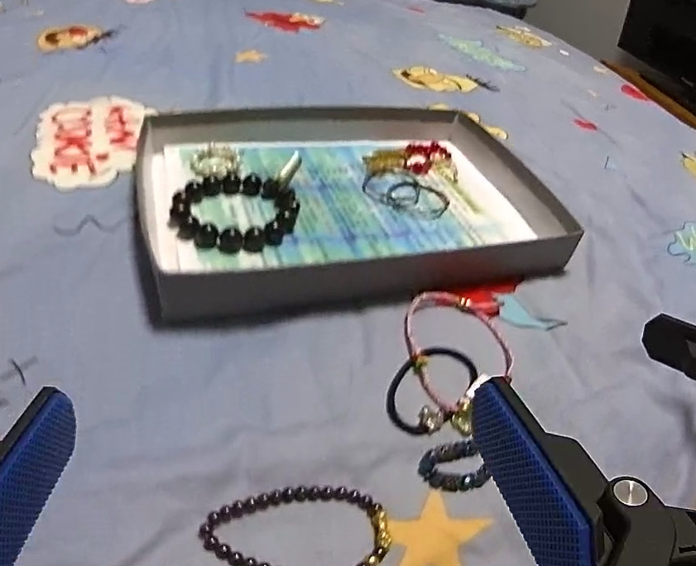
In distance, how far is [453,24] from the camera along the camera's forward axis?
0.946 meters

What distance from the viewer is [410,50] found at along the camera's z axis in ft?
2.405

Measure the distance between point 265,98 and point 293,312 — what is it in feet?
0.970

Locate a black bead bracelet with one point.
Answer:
(232, 216)

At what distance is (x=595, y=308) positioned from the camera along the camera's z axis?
0.332 metres

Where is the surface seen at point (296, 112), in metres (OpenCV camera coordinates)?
(-0.041, -0.142, 0.407)

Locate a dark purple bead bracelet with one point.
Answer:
(295, 539)

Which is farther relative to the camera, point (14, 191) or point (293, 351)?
point (14, 191)

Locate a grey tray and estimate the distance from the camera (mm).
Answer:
(357, 282), 287 mm

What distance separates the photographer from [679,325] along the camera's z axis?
0.537 ft

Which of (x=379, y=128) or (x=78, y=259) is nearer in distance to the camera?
(x=78, y=259)

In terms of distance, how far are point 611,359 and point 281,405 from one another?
209mm

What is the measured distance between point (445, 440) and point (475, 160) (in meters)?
0.295

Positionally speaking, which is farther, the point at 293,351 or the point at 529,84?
the point at 529,84

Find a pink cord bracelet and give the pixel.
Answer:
[457, 328]

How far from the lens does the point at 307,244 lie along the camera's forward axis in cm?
33.0

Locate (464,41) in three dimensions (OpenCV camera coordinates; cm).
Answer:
(22.4, -42.9, 83.6)

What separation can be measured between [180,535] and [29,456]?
0.374 ft

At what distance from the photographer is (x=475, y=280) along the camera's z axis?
1.073 ft

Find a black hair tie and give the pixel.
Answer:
(428, 394)

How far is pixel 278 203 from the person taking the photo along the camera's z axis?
13.87 inches

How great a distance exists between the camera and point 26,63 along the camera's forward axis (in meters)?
0.470
